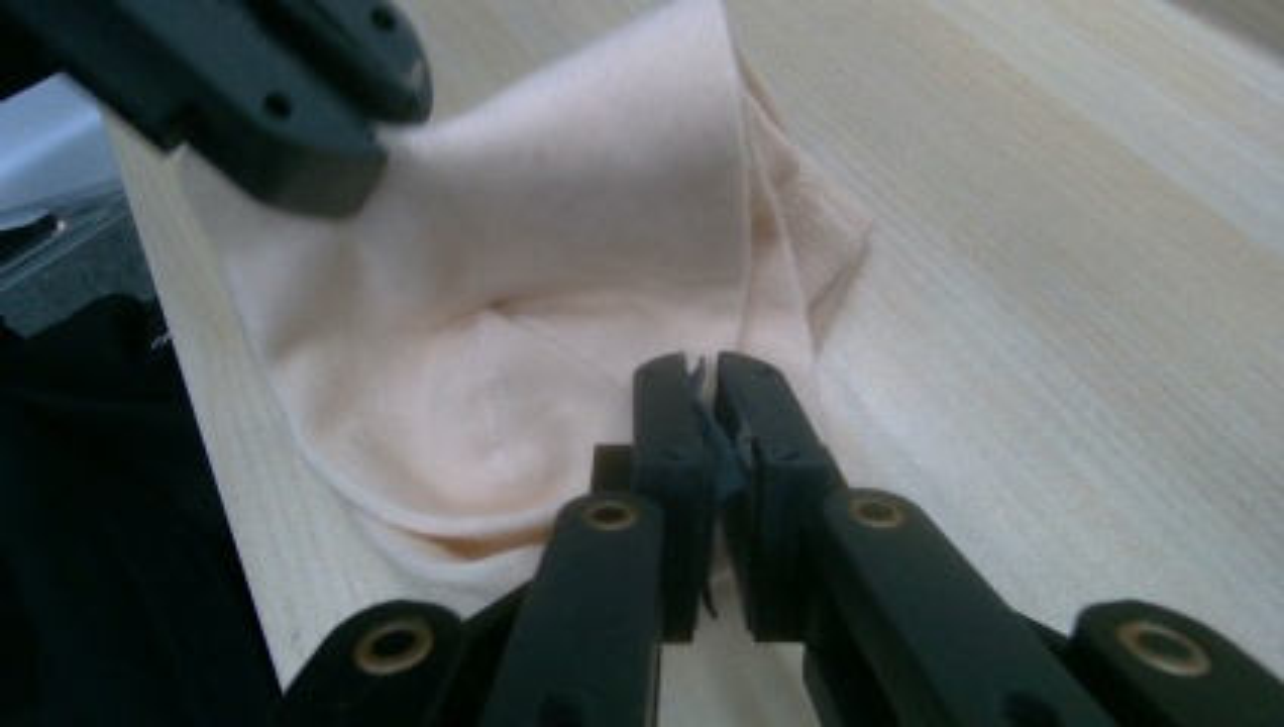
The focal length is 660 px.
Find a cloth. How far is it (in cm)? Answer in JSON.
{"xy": [601, 228], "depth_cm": 9.0}
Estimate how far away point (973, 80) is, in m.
0.143
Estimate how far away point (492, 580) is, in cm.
9.9
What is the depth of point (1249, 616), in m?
0.098
